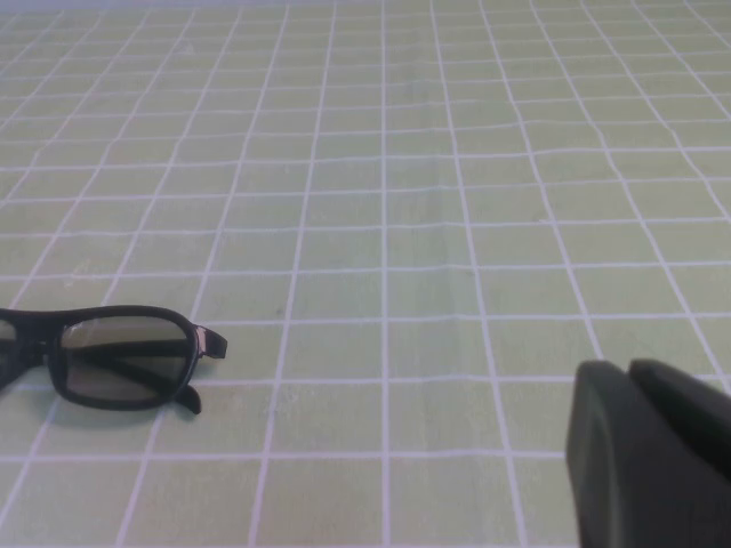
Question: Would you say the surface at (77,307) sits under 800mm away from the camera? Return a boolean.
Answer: True

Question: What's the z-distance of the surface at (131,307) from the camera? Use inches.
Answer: 13.3in.

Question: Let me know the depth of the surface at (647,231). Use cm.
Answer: 41.2cm.

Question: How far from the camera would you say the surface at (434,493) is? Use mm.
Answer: 277mm.

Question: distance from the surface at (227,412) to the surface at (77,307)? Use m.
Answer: 0.125m.

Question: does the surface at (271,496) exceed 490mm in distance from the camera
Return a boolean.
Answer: False

